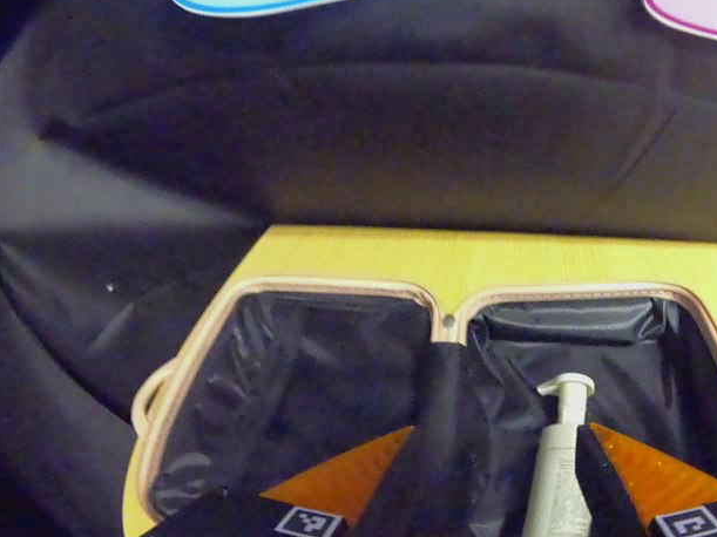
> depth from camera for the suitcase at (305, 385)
31.8cm
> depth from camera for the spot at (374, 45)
25.9cm
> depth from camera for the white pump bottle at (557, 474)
19.5cm
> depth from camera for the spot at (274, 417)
29.9cm
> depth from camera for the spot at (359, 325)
34.7cm
